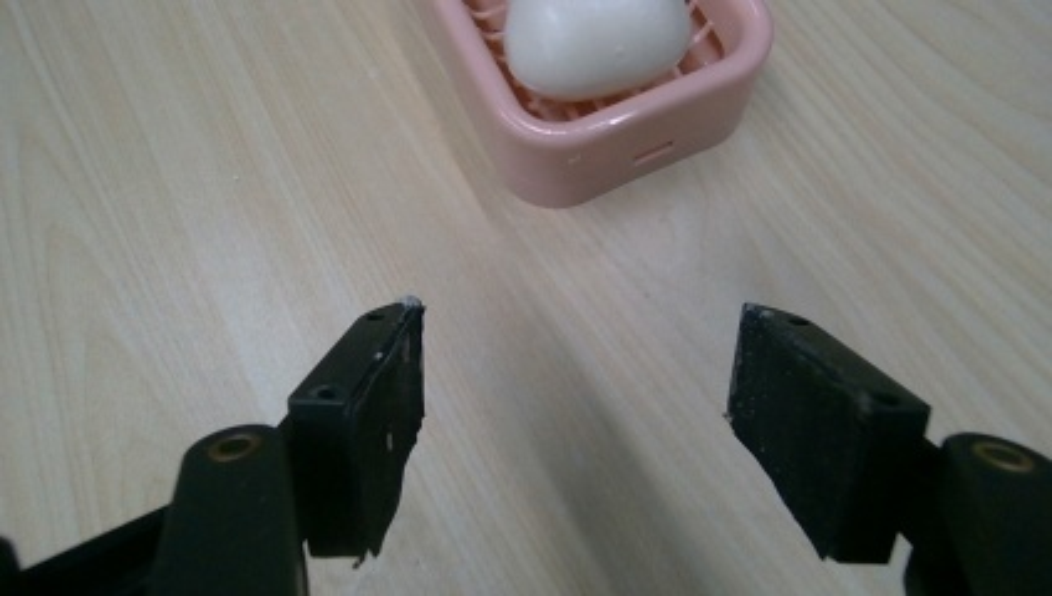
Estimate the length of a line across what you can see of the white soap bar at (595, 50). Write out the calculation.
Real size ≈ 4.8 cm
Opposite edges: (507, 50), (686, 50)
Apparent size = 686 − 507 = 179 px
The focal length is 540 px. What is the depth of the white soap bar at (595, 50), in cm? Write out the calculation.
Depth = focal length × real size ÷ apparent size = 540 × 4.8 ÷ 179 = 14.5 cm
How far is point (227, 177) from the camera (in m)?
0.182
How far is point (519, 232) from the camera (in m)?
0.170
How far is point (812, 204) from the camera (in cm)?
16.9
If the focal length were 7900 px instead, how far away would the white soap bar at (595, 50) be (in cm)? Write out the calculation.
Depth = focal length × real size ÷ apparent size = 7900 × 4.8 ÷ 179 = 211.8 cm
